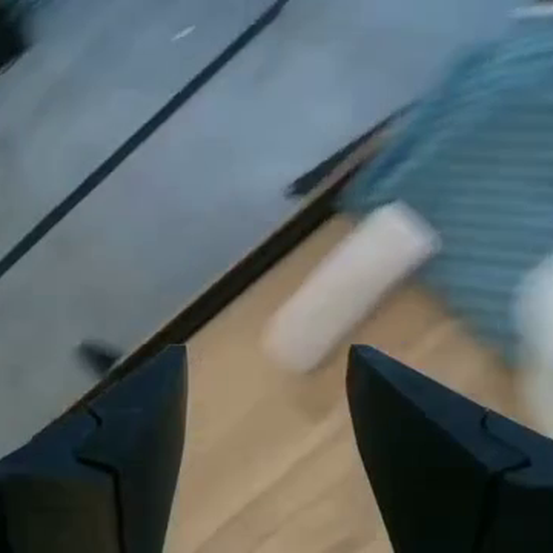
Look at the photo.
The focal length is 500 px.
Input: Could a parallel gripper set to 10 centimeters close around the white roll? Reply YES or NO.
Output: YES
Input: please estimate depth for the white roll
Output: 44.4 centimeters
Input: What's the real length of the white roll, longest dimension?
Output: 18.5 centimeters
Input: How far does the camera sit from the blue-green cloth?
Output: 39.4 centimeters
